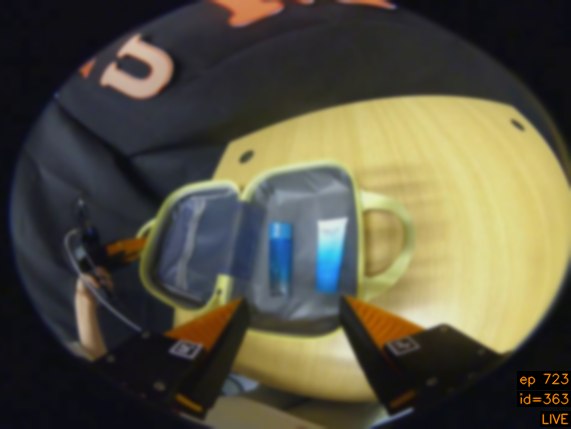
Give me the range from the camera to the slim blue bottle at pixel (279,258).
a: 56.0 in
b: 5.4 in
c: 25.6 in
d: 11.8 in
d
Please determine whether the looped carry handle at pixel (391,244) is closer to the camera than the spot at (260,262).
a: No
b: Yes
b
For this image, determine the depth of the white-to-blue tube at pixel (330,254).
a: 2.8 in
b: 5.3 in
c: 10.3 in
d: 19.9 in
c
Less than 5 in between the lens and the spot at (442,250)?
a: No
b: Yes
a
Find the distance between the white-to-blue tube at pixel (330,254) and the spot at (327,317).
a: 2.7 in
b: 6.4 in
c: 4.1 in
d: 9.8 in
c
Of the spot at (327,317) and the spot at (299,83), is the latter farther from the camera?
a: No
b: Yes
b
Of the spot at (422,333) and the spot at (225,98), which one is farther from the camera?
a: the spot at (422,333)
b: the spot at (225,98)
b
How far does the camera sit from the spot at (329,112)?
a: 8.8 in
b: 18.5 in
b
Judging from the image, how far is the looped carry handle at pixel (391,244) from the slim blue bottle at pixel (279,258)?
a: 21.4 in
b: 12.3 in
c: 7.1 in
c
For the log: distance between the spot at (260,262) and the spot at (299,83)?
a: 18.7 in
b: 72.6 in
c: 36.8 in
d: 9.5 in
a
